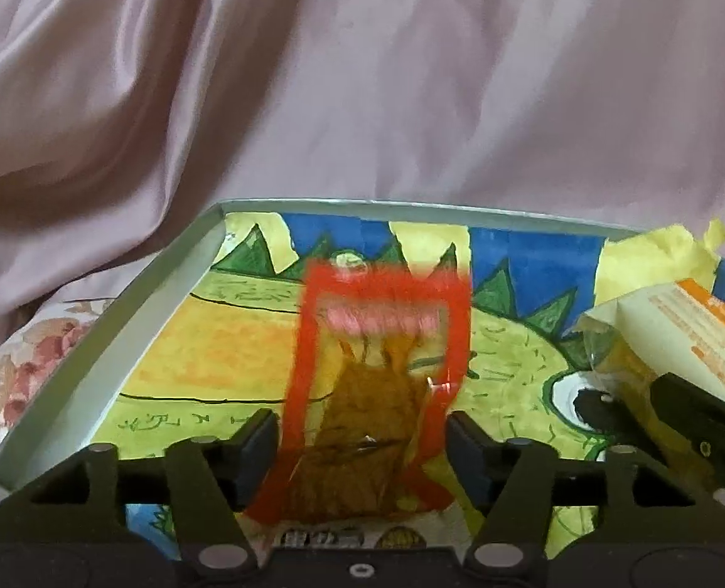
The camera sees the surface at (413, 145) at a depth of 38.5 cm.
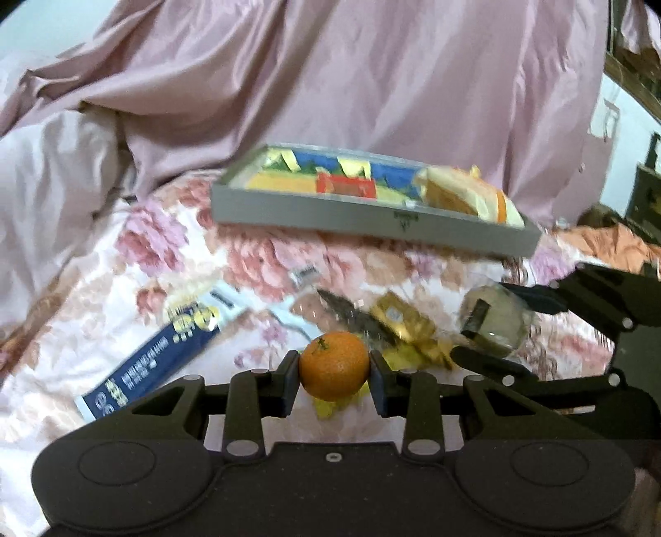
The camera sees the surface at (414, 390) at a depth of 9.2 cm.
